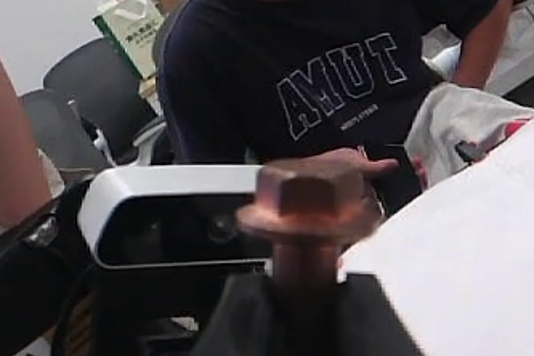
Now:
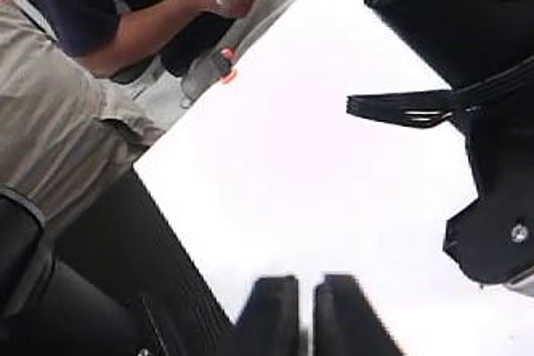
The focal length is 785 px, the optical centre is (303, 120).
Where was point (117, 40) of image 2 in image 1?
hidden
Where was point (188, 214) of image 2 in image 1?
out of view
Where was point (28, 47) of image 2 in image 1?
hidden
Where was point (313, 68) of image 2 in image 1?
[421, 285]
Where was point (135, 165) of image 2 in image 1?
hidden
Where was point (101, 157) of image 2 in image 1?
hidden
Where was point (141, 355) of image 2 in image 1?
out of view
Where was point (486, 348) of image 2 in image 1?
out of view
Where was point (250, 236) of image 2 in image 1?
out of view
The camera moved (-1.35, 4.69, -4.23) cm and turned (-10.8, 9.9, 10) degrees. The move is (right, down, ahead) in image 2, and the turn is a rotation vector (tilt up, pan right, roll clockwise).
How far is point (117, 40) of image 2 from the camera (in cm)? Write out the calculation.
Match in image 1: hidden, so can't triangulate
Depth ≈ 118.9 cm
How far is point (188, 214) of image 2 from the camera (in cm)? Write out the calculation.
Match in image 1: out of view, so can't triangulate
Depth ≈ 63.5 cm
